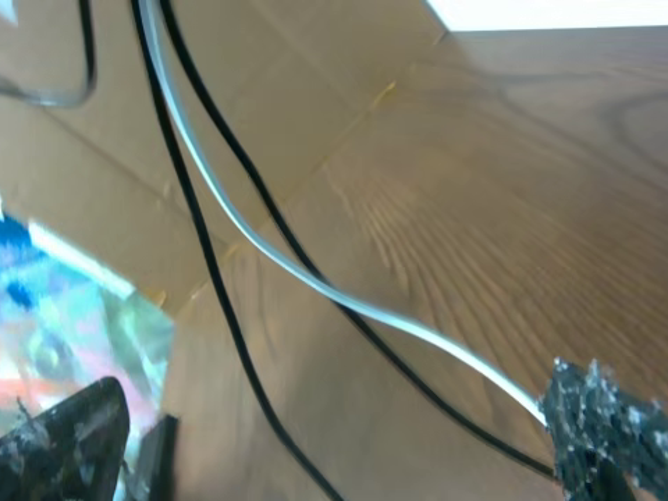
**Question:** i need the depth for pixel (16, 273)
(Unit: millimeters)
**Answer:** 900 mm.

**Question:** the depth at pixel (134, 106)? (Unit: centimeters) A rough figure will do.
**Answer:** 81 cm.

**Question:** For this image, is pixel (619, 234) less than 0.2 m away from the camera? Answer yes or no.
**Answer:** No.

